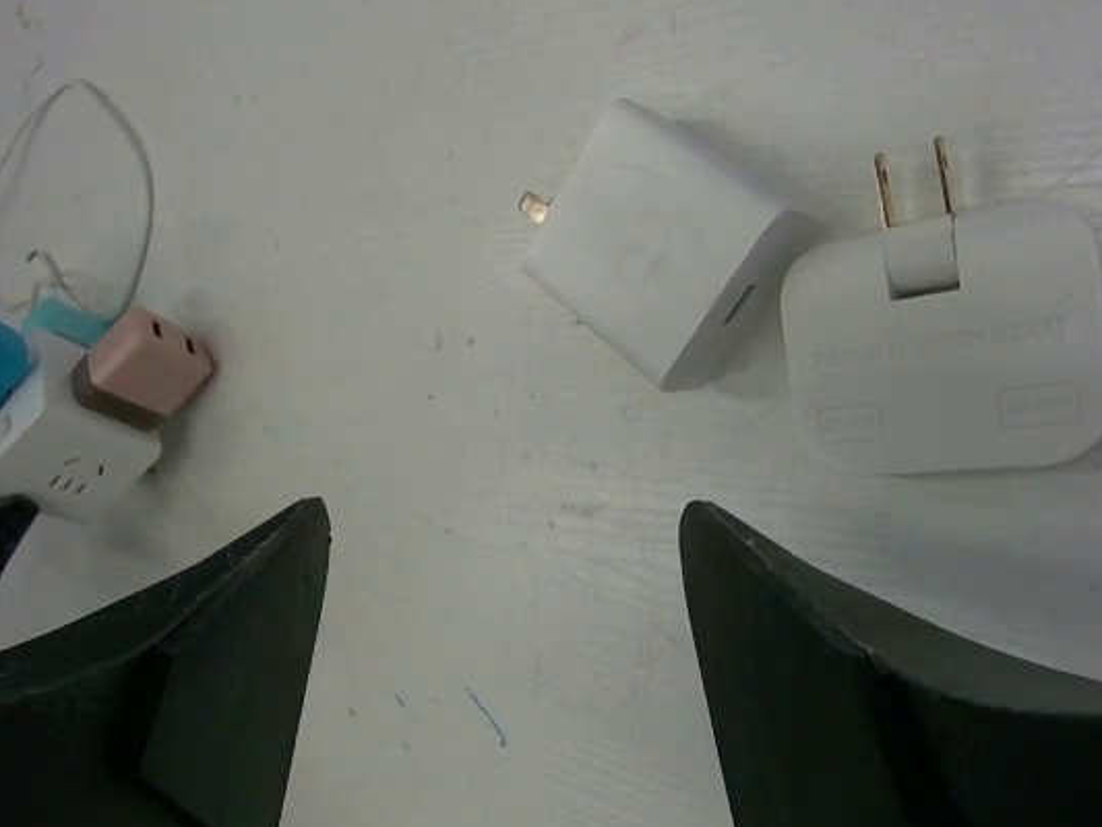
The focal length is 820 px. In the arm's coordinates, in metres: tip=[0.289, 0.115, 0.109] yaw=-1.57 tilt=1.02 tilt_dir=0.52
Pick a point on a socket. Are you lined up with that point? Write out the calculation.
Socket: at (60, 460)
Going straight down, the gripper lands at: (730, 476)
Gap right in the picture ≈ -0.279 m
Gap up in the picture ≈ -0.008 m
Picture right, in the arm's axes = (cos(yaw), sin(yaw)) = (cos(-1.57), sin(-1.57)) = (0.001, -1.000)
Picture up, in the arm's axes = (-sin(yaw), cos(yaw)) = (1.000, 0.001)
Move = gap right × picture right + gap up × picture up = -0.279 × (0.001, -1.000) + (-0.008) × (1.000, 0.001) = (-0.008, 0.279) m
Target = tip + move = (0.289, 0.115) + (-0.008, 0.279) = (0.281, 0.394) m
Distance to move = √((-0.008)² + 0.279²) = 0.279 m
Lined up (within 0.02 m)? 0.279 ≥ 0.02, so no
